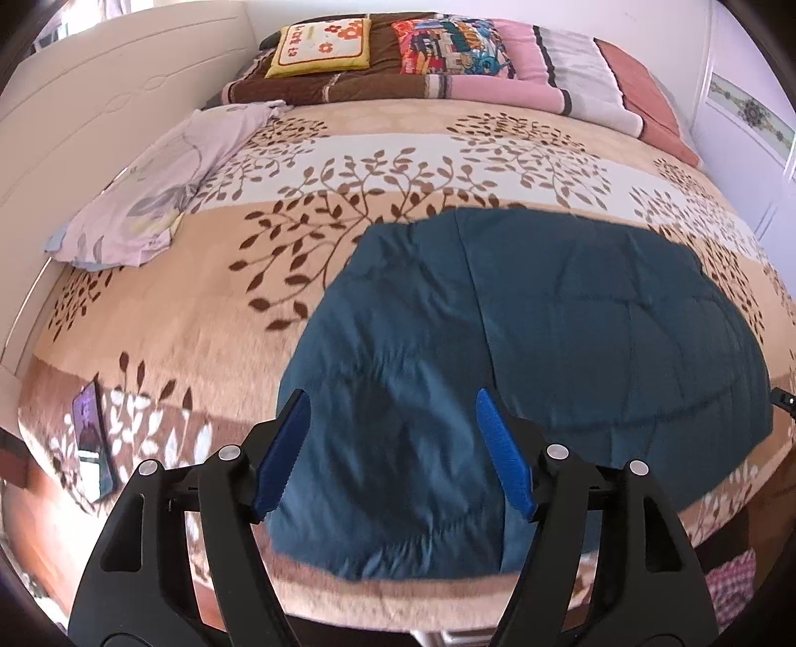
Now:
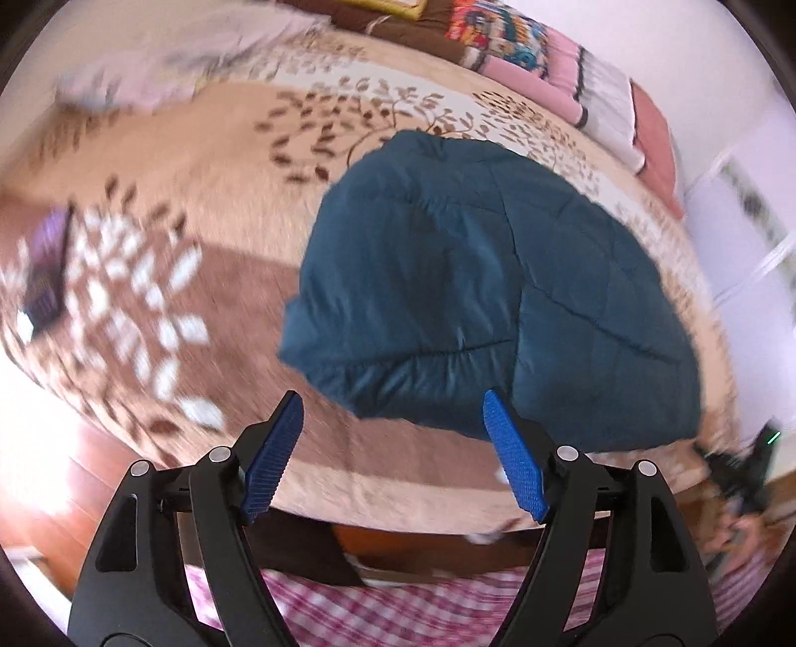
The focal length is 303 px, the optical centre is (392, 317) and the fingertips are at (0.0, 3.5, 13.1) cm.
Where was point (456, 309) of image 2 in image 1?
[424, 492]
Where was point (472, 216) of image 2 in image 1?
[432, 365]
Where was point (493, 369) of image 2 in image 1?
[472, 536]
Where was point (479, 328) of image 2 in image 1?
[453, 508]
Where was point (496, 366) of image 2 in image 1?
[476, 532]
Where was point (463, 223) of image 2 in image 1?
[423, 379]
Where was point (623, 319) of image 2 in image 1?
[655, 388]
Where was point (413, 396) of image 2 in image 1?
[391, 576]
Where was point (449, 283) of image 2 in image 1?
[412, 467]
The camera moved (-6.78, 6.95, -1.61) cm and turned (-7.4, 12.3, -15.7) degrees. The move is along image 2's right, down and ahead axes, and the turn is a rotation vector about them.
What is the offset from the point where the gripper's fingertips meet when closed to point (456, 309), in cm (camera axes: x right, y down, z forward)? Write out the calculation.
Same point in image 1: (424, 492)
Lens distortion: noticeable, but triangulation still works here
Without the rotation = (424, 492) rotated by (7.4, -12.3, 15.7) degrees = (318, 439)
Disparity in x = 318 − 456 = -138 px
Pixels from centre = 318 − 392 = -74 px
Depth = (focal length × move right − pixels from centre × move ahead) ÷ disparity = (303 × (-6.78) − (-74) × (-1.61)) ÷ (-138) = (-2054.34 − 119.14) ÷ (-138) = -2173.48 ÷ (-138) = 15.7 cm
Right of the camera = (x − centre x) × depth ÷ focal length = (456 − 392) × 15.7 ÷ 303 = 3.3 cm
Down from the camera = (y − centre y) × depth ÷ focal length = (309 − 317) × 15.7 ÷ 303 = -0.4 cm
Offset = (right, down, depth) − fingertips = (3.3, -0.4, 15.7) − (0.0, 3.5, 13.1) = (3.3, -3.9, 2.6) cm
Is that point where the fingertips would close? no
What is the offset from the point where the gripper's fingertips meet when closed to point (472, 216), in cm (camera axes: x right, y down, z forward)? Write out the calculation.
Same point in image 1: (432, 365)
Lens distortion: small
Without the rotation = (432, 365) rotated by (7.4, -12.3, 15.7) degrees = (358, 326)
Disparity in x = 358 − 472 = -114 px
Pixels from centre = 358 − 392 = -34 px
Depth = (focal length × move right − pixels from centre × move ahead) ÷ disparity = (303 × (-6.78) − (-34) × (-1.61)) ÷ (-114) = (-2054.34 − 54.74) ÷ (-114) = -2109.08 ÷ (-114) = 18.5 cm
Right of the camera ≈ 5.1 cm
Down from the camera ≈ -6.5 cm
Offset = (right, down, depth) − fingertips = (5.1, -6.5, 18.5) − (0.0, 3.5, 13.1) = (5.1, -10.0, 5.4) cm
Is that point where the fingertips would close? no
